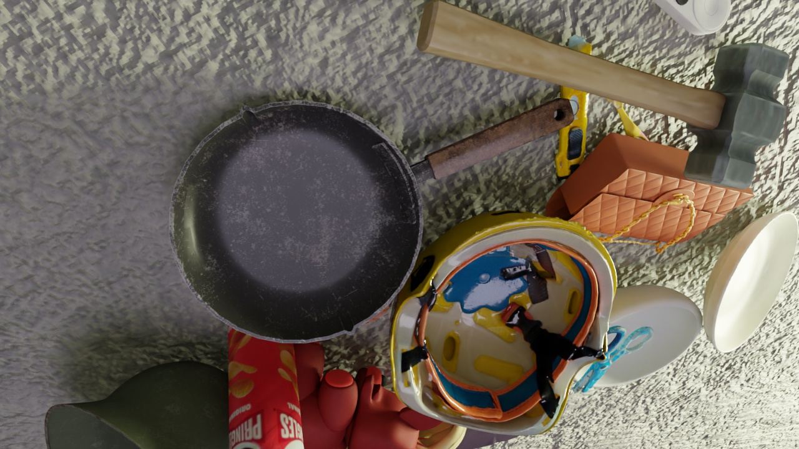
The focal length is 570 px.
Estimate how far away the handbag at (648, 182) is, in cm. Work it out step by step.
Edge pixels: (546, 214), (753, 195)
Actual span ≈ 20.7 cm
Span in the image = sqrt((753 - 546)^2 + (214 - 195)^2) = 208 px
Distance from the camera = focal length * actual span / span in the image = 570 * 20.7 / 208 = 56.7 cm
